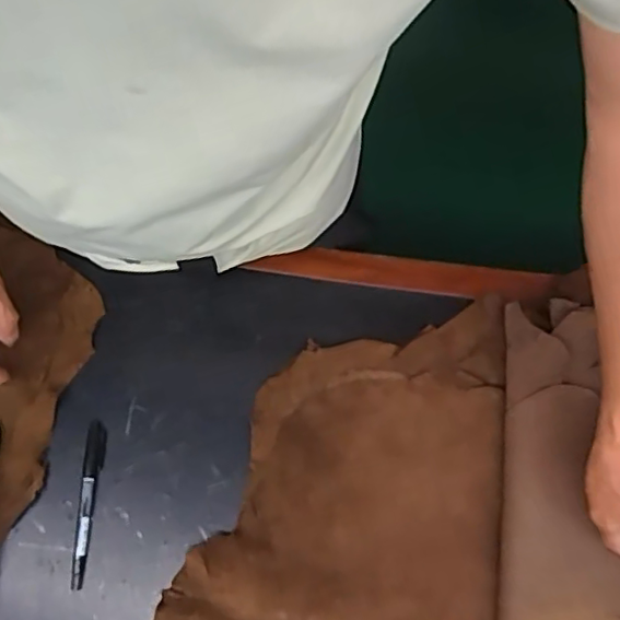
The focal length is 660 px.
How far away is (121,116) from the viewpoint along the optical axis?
0.319 m

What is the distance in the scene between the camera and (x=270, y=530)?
53.8 centimetres

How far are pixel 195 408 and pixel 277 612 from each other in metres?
0.185

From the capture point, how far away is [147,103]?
0.311 meters

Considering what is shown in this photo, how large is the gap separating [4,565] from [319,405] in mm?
303

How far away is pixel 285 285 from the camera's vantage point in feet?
2.029

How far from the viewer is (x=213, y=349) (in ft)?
1.956

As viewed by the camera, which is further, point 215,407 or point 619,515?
point 215,407

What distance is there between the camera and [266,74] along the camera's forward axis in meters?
0.286

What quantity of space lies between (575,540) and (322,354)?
0.819 ft

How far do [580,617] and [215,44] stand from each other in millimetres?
479

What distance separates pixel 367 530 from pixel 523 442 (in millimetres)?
145

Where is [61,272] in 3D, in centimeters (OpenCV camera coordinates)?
(-24.0, -3.5, 61.9)

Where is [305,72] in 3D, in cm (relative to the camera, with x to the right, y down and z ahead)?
(-0.3, -9.8, 28.2)

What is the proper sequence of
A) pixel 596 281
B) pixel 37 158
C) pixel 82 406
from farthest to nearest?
pixel 82 406 > pixel 596 281 > pixel 37 158

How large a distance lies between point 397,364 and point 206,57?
0.362 meters

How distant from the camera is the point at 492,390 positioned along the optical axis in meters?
0.575

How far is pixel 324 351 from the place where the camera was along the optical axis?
1.912ft

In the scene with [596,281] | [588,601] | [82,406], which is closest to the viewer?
[596,281]

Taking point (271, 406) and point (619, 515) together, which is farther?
point (271, 406)

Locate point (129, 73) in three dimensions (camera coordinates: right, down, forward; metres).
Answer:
(-0.082, -0.105, 0.297)

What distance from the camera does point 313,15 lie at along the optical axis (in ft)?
0.847

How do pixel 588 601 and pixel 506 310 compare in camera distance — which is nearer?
pixel 588 601
